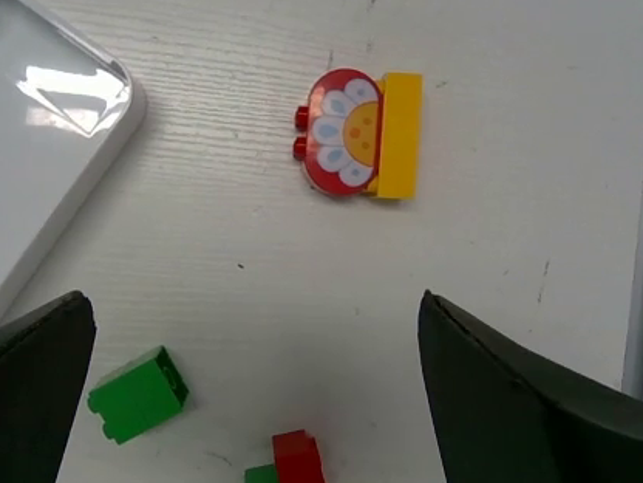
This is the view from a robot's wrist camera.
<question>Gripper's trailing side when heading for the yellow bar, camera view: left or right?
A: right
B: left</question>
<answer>B: left</answer>
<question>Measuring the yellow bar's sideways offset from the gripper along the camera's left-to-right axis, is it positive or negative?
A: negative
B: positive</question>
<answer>B: positive</answer>
